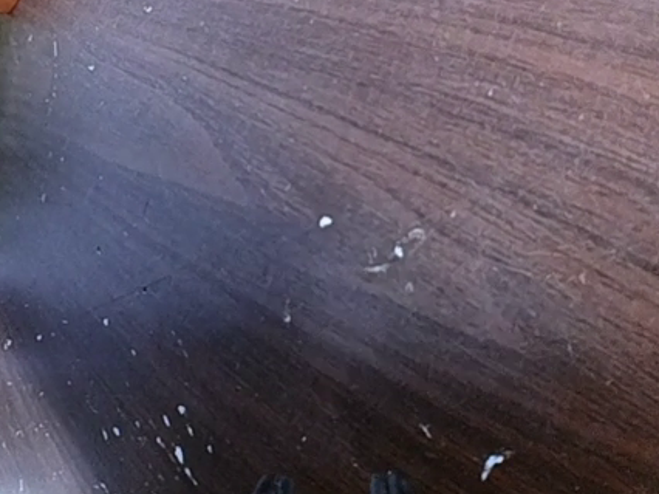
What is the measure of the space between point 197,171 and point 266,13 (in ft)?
0.173

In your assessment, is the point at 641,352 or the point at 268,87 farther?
the point at 268,87

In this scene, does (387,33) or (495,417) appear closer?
(495,417)

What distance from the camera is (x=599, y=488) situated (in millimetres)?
82

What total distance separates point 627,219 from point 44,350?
24.4cm

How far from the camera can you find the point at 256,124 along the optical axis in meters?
0.144

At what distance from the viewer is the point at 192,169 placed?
16.0 cm

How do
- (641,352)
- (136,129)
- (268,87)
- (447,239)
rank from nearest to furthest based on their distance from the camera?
1. (641,352)
2. (447,239)
3. (268,87)
4. (136,129)

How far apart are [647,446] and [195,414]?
0.122 m

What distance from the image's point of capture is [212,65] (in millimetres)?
158

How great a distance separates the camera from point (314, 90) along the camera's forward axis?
131 millimetres

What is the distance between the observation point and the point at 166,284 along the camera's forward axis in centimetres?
16.4

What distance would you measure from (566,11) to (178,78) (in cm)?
12.8

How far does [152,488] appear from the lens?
0.539ft

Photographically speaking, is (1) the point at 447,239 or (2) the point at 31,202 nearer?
(1) the point at 447,239

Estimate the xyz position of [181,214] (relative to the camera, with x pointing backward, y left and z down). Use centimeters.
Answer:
(-16.1, 4.7, -1.0)

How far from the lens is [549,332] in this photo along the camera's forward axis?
0.092 m

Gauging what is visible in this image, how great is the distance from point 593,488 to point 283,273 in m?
0.088

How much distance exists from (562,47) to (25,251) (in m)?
0.263

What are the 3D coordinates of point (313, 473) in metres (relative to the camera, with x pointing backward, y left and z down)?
(-0.123, 0.004, 0.056)

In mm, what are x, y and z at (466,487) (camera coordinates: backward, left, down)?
(-99, -28, 50)

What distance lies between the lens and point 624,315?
0.083 m

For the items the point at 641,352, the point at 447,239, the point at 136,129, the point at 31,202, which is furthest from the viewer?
the point at 31,202
